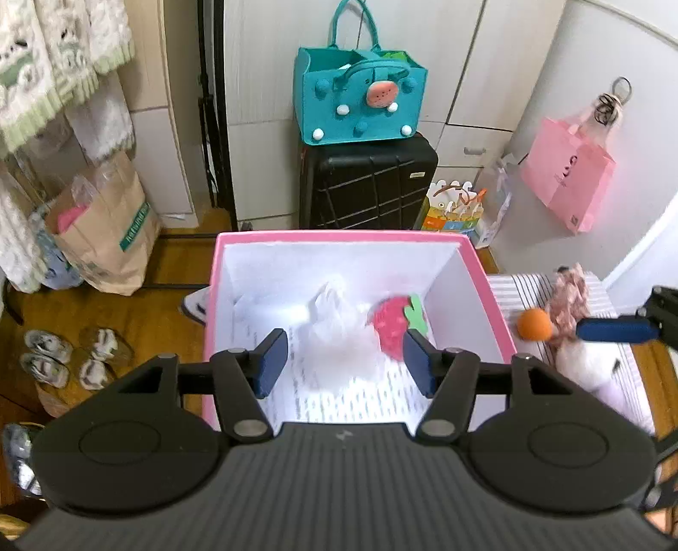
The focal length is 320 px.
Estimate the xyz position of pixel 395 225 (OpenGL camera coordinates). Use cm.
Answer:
(17.1, 14.9, -94.1)

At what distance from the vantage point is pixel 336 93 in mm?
596

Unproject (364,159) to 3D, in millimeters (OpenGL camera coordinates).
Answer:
(61, 275, -723)

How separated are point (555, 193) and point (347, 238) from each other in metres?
0.91

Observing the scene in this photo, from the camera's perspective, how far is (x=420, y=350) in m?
0.12

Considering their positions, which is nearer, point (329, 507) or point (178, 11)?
point (329, 507)

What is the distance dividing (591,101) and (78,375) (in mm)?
1844

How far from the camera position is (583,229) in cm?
75.0

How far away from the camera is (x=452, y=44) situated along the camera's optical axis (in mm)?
692

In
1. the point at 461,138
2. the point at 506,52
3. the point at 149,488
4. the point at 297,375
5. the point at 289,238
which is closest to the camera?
the point at 149,488

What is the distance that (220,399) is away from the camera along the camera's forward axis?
0.07m

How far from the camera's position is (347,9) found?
0.57m

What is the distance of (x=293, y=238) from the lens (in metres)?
0.24

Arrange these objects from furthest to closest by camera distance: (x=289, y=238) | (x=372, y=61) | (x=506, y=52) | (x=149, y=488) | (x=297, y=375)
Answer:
(x=506, y=52) > (x=372, y=61) > (x=297, y=375) > (x=289, y=238) > (x=149, y=488)

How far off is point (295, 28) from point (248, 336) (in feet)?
2.31

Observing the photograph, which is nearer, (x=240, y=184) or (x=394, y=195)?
(x=394, y=195)

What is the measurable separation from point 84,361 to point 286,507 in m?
1.12

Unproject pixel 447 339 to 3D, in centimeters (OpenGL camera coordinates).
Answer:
(10.3, -6.2, -28.7)

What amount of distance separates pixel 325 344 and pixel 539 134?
1007 mm

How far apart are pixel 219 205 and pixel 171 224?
0.722ft

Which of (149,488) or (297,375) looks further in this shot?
(297,375)

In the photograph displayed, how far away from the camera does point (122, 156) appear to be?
28.37 inches

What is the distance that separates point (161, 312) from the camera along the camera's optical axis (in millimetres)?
970
